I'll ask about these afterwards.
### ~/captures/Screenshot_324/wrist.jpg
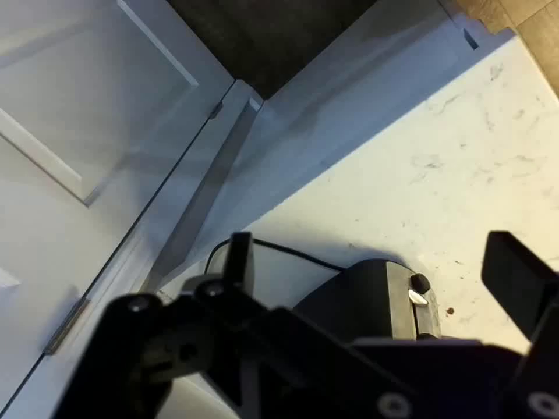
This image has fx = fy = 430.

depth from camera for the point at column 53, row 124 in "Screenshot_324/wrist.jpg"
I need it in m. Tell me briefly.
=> Close to 0.775 m.
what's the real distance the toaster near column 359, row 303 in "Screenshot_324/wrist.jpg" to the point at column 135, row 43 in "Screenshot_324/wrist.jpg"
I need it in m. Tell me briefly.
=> Roughly 0.913 m.
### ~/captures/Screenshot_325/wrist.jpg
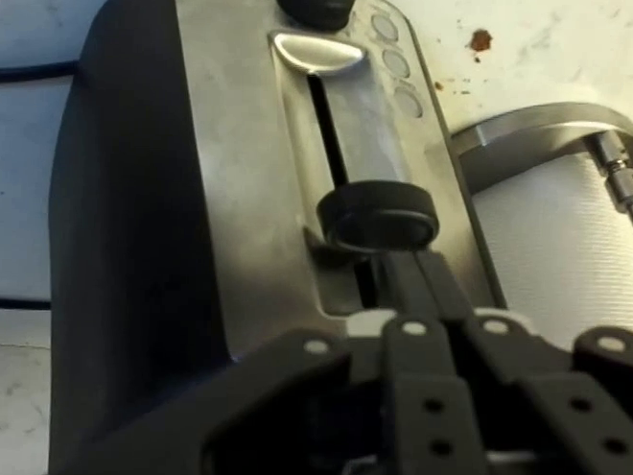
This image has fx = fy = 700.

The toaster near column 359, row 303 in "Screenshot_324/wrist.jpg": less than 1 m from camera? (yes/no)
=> Yes
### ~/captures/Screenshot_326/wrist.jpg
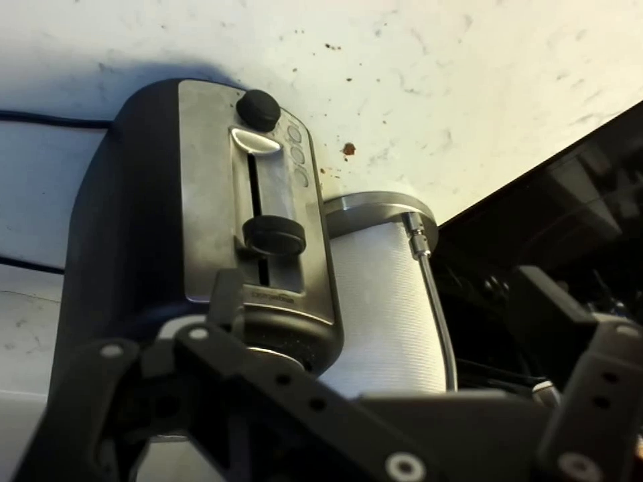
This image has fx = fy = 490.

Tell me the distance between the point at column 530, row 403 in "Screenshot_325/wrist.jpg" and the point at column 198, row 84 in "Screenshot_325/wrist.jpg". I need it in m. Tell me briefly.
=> roughly 0.163 m
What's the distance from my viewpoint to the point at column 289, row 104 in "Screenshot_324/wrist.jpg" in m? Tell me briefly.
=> Estimated at 1.163 m.
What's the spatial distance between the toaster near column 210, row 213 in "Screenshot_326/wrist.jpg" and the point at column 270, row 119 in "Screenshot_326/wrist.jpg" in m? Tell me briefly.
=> Roughly 0.086 m in a straight line.
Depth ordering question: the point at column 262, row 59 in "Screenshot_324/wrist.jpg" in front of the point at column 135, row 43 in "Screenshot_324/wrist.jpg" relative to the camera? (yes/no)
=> No
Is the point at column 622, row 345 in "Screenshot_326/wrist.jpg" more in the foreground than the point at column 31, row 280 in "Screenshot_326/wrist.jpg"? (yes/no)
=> Yes
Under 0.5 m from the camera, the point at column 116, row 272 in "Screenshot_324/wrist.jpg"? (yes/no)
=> No
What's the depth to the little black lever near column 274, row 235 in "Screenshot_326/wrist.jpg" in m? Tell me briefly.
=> 0.256 m.
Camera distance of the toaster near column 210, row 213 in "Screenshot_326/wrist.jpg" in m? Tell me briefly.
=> Close to 0.262 m.
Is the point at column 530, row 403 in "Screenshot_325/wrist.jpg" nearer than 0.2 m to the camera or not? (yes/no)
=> Yes
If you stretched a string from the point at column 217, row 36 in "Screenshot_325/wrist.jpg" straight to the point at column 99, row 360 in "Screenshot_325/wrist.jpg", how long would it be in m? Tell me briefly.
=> approx 0.115 m
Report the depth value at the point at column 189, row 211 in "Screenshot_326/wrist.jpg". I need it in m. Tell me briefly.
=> About 0.258 m from the camera.
